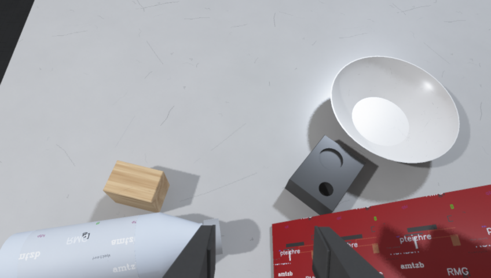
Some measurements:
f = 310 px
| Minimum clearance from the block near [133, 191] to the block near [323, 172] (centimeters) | 11.8 cm |
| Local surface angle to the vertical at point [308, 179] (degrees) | 90° |
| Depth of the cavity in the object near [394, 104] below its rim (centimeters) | 3.3 cm |
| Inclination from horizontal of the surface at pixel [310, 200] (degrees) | 90° |
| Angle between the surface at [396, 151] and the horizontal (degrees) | 38° |
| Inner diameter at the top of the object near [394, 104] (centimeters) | 13.7 cm |
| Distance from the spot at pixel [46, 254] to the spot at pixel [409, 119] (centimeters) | 38.2 cm |
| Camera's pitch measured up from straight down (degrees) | 29° |
